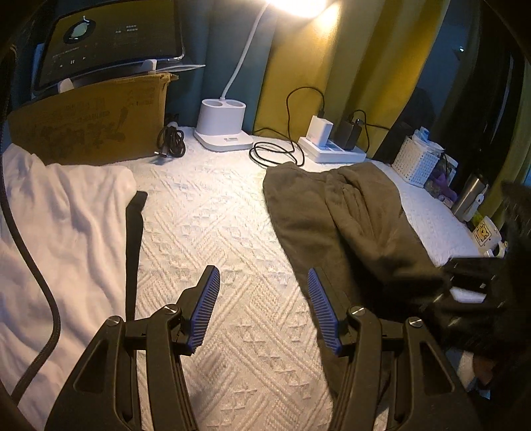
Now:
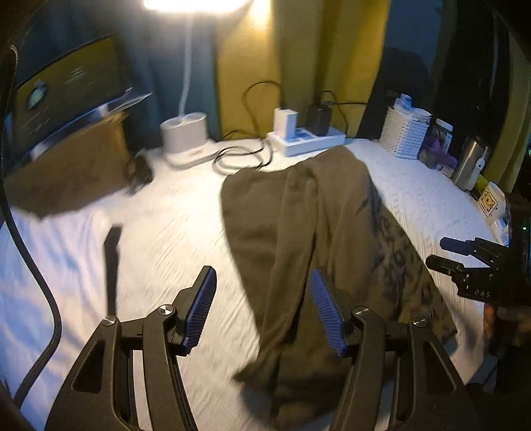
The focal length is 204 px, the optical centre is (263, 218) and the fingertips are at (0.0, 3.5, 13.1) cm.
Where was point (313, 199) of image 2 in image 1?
[352, 204]
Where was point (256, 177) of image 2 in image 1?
[299, 173]
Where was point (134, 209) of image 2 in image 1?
[163, 178]
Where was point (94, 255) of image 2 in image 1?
[112, 220]
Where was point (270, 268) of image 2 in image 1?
[320, 259]
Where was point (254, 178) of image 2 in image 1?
[297, 174]
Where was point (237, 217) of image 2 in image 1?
[284, 207]
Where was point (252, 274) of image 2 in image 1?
[301, 262]
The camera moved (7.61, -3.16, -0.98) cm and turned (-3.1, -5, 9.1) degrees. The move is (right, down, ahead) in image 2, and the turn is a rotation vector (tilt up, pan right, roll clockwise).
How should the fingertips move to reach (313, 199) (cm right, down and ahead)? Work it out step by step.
Same point in image 1: (352, 204)
Lens distortion: too large to triangulate
Depth by eye: about 27.3 cm
Right of the camera: about 6.9 cm
Down from the camera: about -2.7 cm
From the fingertips = (right, down, depth) - fingertips = (6.9, -2.7, 27.3) - (0.0, 3.5, 13.1) = (6.9, -6.2, 14.2) cm
Between the fingers? no
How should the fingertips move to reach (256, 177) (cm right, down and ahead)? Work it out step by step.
Same point in image 1: (299, 173)
Lens distortion: small
With the camera's turn undone = (299, 173) rotated by (3.1, 5, -9.1) degrees = (309, 154)
Parallax in x = 309 - 256 = 53 px
Pixels from centre = 309 - 263 = 46 px
Depth = (focal length * move right - pixels from centre * move ahead) / parallax = (204 * 7.61 - 46 * (-0.98)) / 53 = (1552.44 - (-45.08)) / 53 = 1597.52 / 53 = 30.1 cm
Right of the camera = (x - centre x) * depth / focal length = (256 - 263) * 30.1 / 204 = -1.0 cm
Down from the camera = (y - centre y) * depth / focal length = (177 - 218) * 30.1 / 204 = -6.0 cm
From the fingertips = (right, down, depth) - fingertips = (-1.0, -6.0, 30.1) - (0.0, 3.5, 13.1) = (-1.0, -9.5, 17.0) cm
Between the fingers? no
